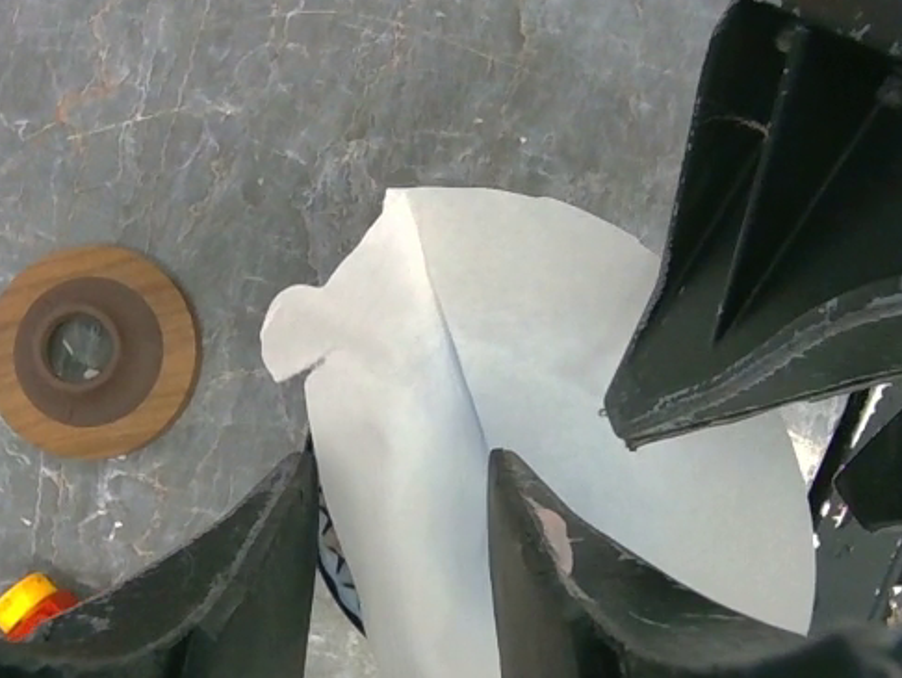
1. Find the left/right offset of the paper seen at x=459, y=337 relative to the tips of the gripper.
right by 1.3 cm
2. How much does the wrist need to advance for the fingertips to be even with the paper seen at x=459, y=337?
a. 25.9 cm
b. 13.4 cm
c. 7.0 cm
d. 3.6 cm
d
